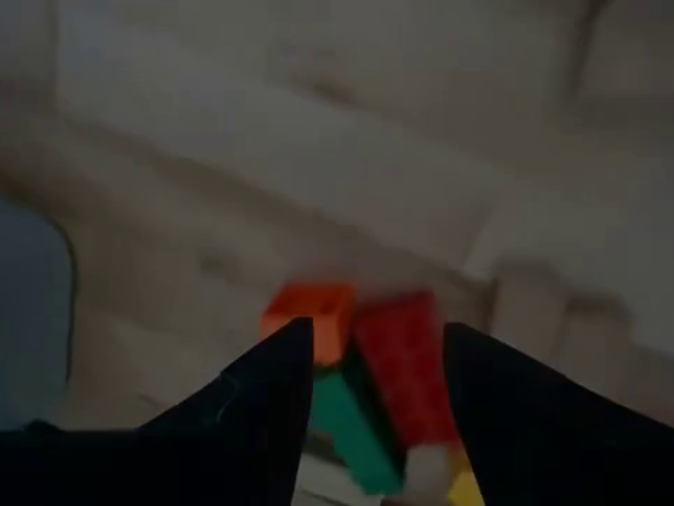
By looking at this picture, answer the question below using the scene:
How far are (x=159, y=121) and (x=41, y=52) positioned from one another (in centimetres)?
5.9

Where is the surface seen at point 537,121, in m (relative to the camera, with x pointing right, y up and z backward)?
(0.071, 0.047, -0.160)

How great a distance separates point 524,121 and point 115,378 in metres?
0.25

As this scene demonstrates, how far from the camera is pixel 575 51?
149mm

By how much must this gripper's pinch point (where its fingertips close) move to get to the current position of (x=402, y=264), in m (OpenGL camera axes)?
(0.016, 0.014, -0.084)

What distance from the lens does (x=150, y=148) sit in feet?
0.65

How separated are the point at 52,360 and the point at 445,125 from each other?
224 millimetres

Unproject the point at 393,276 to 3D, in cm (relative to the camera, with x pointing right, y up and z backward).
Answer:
(2.5, -1.0, -19.6)

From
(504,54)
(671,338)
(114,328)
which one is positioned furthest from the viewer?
(114,328)

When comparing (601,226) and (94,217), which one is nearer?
(601,226)

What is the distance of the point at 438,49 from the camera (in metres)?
0.16

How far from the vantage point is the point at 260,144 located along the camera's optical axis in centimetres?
18.7

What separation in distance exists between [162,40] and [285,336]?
0.15 meters

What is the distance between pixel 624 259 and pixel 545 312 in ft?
0.12

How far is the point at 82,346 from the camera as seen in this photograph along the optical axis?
256 millimetres

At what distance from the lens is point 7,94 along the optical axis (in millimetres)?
205

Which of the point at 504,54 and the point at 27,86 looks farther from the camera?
the point at 27,86

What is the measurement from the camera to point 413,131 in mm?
171

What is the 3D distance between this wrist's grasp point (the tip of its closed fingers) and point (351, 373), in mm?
84

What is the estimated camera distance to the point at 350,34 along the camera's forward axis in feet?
0.54

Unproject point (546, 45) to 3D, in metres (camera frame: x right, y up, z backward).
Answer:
(0.070, 0.069, -0.151)

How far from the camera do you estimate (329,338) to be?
7.03 inches

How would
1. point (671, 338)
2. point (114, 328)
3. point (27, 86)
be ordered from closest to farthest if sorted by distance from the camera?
point (671, 338)
point (27, 86)
point (114, 328)

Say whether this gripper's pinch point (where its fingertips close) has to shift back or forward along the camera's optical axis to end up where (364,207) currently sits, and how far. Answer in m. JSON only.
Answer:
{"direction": "forward", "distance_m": 0.078}

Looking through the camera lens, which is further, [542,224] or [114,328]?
[114,328]

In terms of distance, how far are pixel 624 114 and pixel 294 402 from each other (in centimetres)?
14.7

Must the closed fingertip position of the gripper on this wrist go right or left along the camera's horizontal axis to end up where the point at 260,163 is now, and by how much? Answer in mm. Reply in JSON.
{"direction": "left", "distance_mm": 43}
